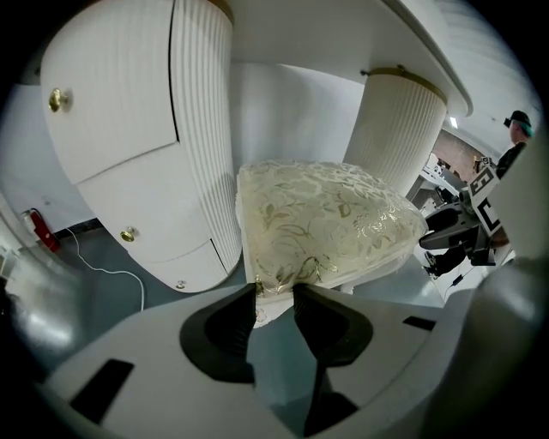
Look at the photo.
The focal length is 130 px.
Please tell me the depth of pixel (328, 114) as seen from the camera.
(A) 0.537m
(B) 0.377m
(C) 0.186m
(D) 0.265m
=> A
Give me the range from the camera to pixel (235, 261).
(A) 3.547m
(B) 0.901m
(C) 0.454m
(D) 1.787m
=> C
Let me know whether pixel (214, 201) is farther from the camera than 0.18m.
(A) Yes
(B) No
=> A
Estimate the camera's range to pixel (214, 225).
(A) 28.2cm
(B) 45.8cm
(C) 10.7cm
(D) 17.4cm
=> A
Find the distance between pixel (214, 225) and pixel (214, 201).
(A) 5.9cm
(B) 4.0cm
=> A
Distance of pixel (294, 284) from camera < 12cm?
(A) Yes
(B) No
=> A
